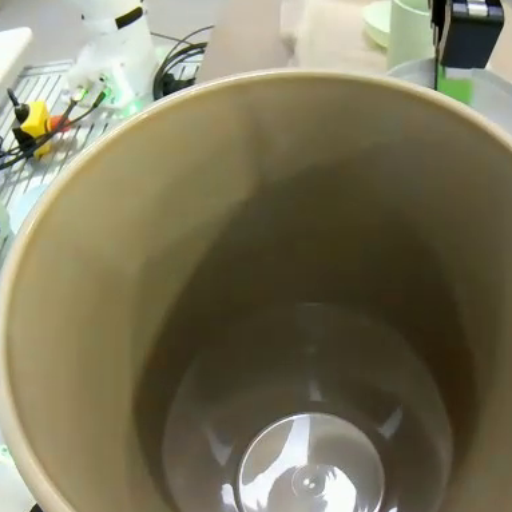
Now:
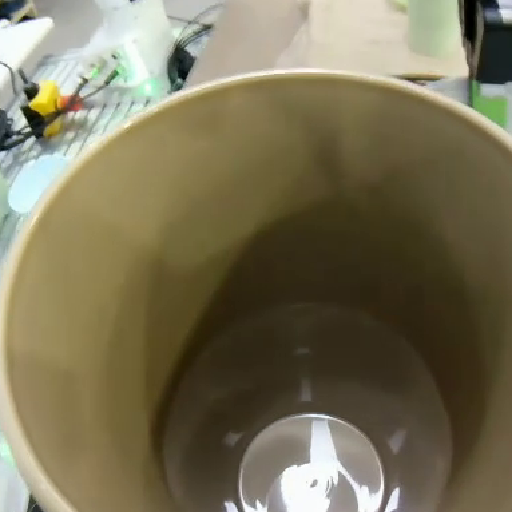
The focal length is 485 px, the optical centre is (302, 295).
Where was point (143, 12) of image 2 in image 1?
[130, 36]
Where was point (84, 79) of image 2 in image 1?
[73, 101]
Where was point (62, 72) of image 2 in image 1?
[45, 87]
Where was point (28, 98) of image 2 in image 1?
[19, 120]
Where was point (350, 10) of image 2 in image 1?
[333, 48]
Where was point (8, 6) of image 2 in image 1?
out of view
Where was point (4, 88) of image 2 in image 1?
out of view
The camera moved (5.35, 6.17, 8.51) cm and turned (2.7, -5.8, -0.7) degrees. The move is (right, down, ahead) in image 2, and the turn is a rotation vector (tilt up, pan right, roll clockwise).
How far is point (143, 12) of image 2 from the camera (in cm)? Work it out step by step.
Same point in image 1: (130, 36)
Lens distortion: too large to triangulate
Estimated depth ≈ 71.3 cm
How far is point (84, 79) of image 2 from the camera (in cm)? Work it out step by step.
Same point in image 1: (73, 101)
Lens distortion: too large to triangulate
Estimated depth ≈ 75.3 cm
